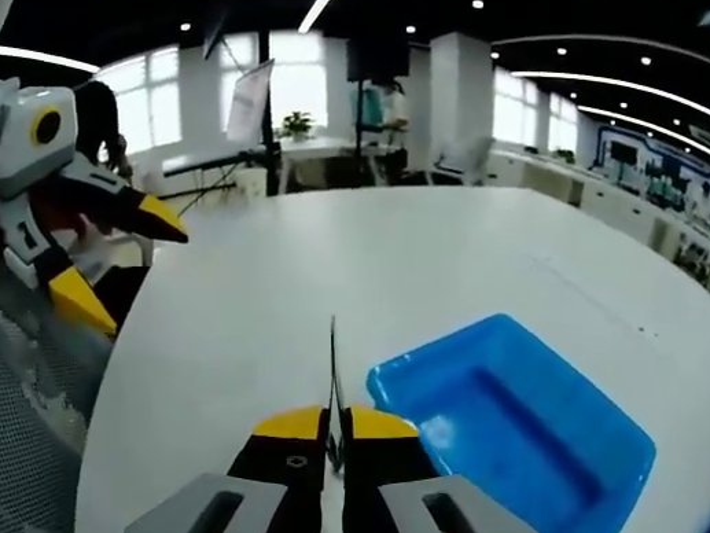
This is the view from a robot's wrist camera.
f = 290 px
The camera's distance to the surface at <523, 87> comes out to 4171mm.
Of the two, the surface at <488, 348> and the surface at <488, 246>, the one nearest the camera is the surface at <488, 348>.
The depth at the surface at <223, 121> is 3503mm.
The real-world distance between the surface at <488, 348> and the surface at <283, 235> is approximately 353mm.
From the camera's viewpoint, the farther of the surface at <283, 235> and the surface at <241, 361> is the surface at <283, 235>.
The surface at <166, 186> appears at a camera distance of 3596mm.
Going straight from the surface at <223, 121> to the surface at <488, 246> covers 4244mm.
